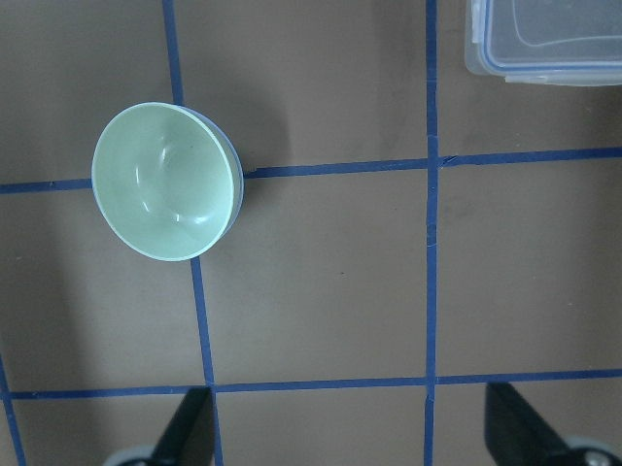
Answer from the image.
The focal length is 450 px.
Quick one: lateral offset from the jaws to the bowl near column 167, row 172, in cm? Answer in JSON. Use signs: + is right. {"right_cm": -15.7}
What is the projected distance from the fingertips to the bowl along the approach direction, in cm? Answer in JSON. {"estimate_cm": 29.8}
